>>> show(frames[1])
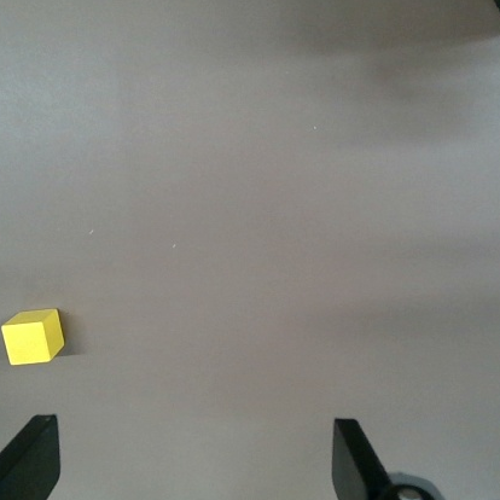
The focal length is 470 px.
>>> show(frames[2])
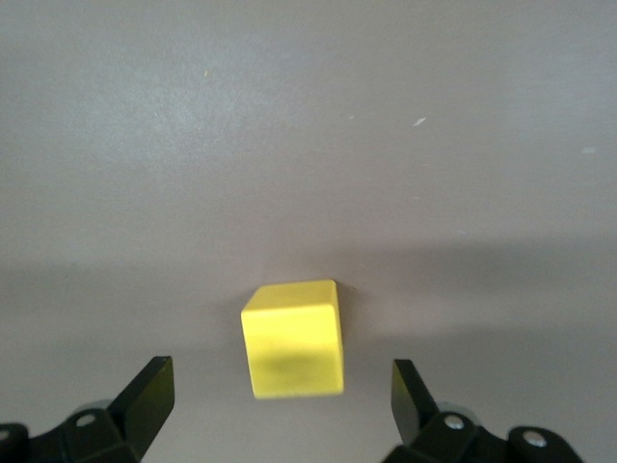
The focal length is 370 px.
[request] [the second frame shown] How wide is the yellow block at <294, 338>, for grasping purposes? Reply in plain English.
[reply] Looks like 50 mm.
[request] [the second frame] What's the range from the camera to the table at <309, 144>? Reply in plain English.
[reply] It's about 225 mm away.
